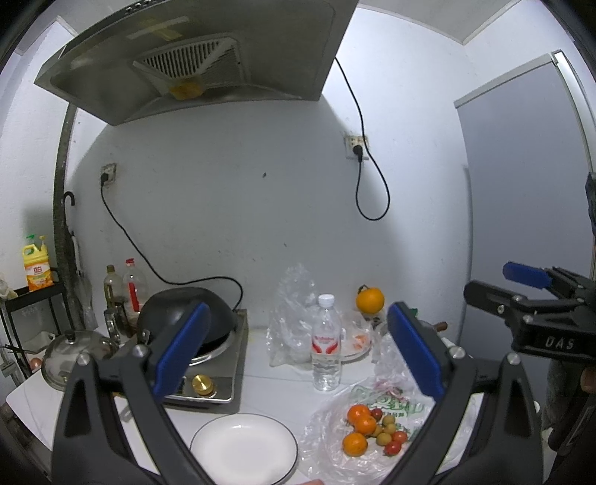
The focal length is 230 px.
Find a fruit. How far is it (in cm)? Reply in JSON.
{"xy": [369, 299], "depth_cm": 69.5}
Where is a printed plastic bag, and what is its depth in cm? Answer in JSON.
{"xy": [394, 391], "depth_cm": 36.9}
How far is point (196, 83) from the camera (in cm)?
51.9
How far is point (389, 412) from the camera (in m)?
0.33
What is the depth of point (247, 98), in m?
0.71
